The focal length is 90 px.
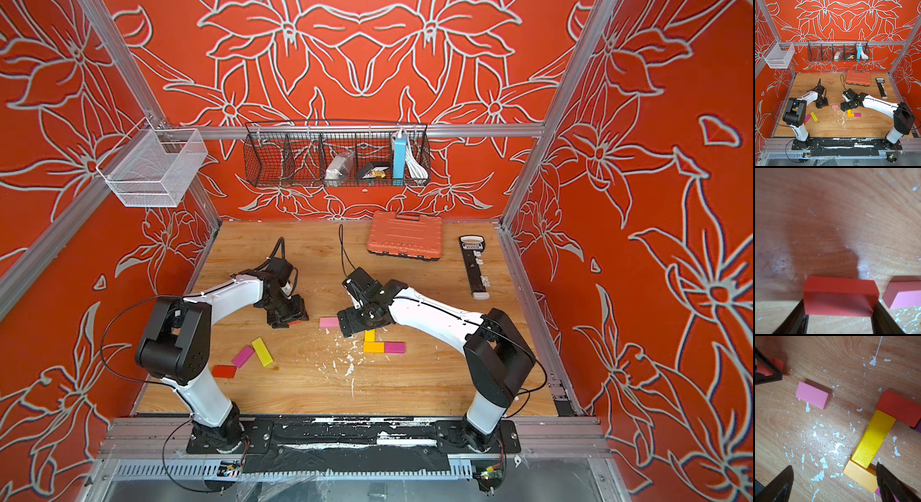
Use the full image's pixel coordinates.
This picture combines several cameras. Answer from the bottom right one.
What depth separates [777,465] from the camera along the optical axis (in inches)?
8.69

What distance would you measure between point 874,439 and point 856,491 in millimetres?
109

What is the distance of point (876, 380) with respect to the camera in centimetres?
15.5

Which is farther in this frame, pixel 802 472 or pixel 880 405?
pixel 802 472

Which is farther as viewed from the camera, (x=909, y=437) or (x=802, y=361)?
(x=802, y=361)

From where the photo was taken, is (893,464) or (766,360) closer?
(766,360)

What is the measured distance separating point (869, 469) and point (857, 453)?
0.035 m

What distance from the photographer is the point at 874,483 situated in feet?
0.525

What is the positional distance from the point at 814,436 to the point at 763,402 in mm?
142

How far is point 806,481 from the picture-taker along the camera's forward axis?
208 mm

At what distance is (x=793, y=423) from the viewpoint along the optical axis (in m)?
0.198

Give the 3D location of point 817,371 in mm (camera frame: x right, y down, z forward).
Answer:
(-40, -84, 174)

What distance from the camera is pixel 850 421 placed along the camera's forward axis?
0.172 m

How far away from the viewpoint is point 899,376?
148 millimetres

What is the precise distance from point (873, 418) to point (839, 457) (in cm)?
9.6

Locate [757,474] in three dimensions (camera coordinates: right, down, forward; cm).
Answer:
(-21.1, 13.5, 23.9)

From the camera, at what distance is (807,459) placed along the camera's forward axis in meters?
0.201
